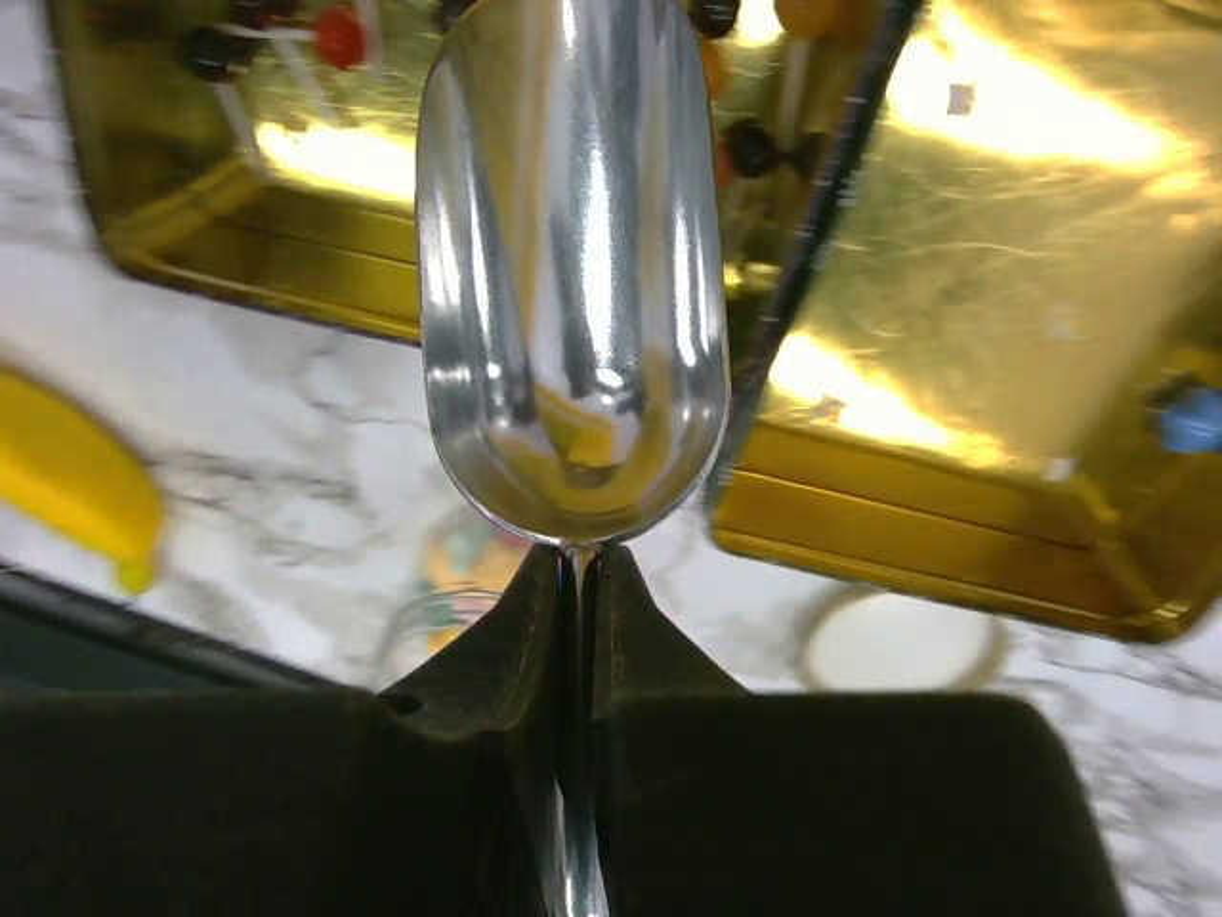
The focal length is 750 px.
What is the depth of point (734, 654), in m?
0.335
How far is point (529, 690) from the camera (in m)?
0.077
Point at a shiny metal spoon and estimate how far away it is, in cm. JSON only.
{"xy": [575, 304], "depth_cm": 12.3}
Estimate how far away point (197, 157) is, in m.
0.202
